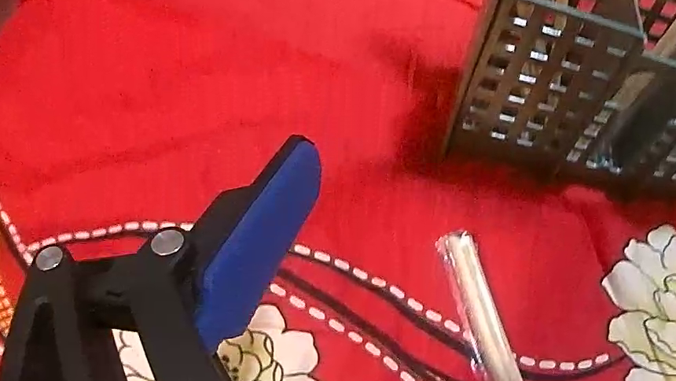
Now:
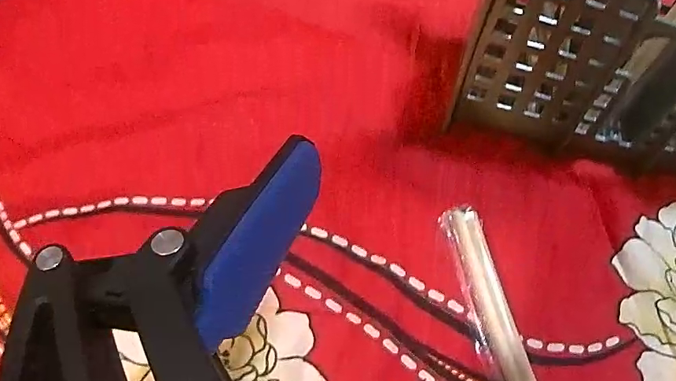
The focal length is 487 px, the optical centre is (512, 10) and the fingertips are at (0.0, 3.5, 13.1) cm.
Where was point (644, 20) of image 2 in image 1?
[631, 55]
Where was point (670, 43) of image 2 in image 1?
[655, 77]
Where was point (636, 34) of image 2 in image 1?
[623, 68]
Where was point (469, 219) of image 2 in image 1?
[464, 244]
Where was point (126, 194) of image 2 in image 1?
[135, 219]
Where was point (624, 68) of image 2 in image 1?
[613, 99]
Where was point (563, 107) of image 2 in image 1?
[555, 136]
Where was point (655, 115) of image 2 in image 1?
[645, 141]
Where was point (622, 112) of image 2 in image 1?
[613, 139]
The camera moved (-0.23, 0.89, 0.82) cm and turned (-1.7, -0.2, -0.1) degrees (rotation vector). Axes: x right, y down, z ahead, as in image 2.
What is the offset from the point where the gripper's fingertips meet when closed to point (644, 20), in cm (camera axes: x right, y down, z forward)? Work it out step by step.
Match in image 1: (631, 55)
Lens distortion: small
With the camera's turn undone = (631, 55) rotated by (1.7, 0.2, 0.1) degrees = (632, 41)
Shift in y = 41 − 20 = 21 px
Pixels from centre = 41 − 10 = 31 px
Depth = (focal length × move down − pixels from centre × move ahead) ÷ shift = (487 × 0.89 − 31 × 0.82) ÷ 21 = (433.43 − 25.42) ÷ 21 = 408.01 ÷ 21 = 19.4 cm
Right of the camera = (x − centre x) × depth ÷ focal length = (644 − 512) × 19.4 ÷ 487 = 5.3 cm
Down from the camera = (y − centre y) × depth ÷ focal length = (20 − 10) × 19.4 ÷ 487 = 0.4 cm
Offset = (right, down, depth) − fingertips = (5.3, 0.4, 19.4) − (0.0, 3.5, 13.1) = (5.3, -3.1, 6.3) cm
If I closed now, would that point be between the fingertips? no
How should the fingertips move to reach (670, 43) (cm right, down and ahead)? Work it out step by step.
Match in image 1: (655, 77)
Lens distortion: small
With the camera's turn undone = (655, 77) rotated by (1.7, 0.2, 0.1) degrees = (656, 63)
Shift in y = 63 − 43 = 20 px
Pixels from centre = 63 − 10 = 53 px
Depth = (focal length × move down − pixels from centre × move ahead) ÷ shift = (487 × 0.89 − 53 × 0.82) ÷ 20 = (433.43 − 43.46) ÷ 20 = 389.97 ÷ 20 = 19.5 cm
Right of the camera ≈ 6.6 cm
Down from the camera ≈ 1.4 cm
Offset = (right, down, depth) − fingertips = (6.6, 1.4, 19.5) − (0.0, 3.5, 13.1) = (6.6, -2.1, 6.4) cm
If I closed now, would that point be between the fingertips? no
